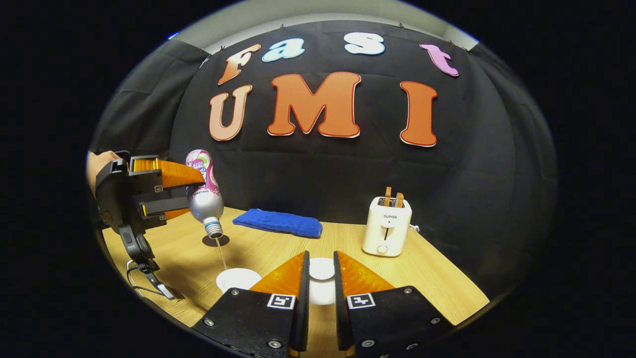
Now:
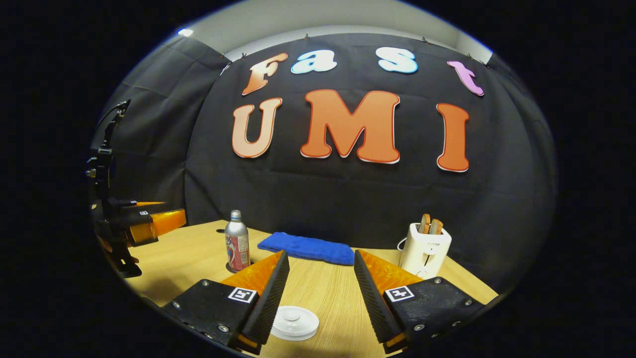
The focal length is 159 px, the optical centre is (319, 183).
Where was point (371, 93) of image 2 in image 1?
[333, 74]
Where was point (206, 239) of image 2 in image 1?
[188, 219]
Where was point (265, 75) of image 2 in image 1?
[239, 65]
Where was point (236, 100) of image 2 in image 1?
[213, 89]
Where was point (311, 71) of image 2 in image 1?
[280, 58]
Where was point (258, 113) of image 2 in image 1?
[231, 99]
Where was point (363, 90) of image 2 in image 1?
[326, 72]
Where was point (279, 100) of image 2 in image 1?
[249, 87]
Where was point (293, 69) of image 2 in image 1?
[264, 58]
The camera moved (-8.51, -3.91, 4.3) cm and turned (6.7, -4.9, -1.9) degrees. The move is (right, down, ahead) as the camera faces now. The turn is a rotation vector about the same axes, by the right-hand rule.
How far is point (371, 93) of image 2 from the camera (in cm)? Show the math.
Same point in image 1: (333, 74)
Lens distortion: too large to triangulate
Estimated depth ≈ 51.0 cm
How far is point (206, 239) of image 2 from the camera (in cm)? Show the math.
Same point in image 1: (188, 219)
Lens distortion: too large to triangulate
Estimated depth ≈ 51.9 cm
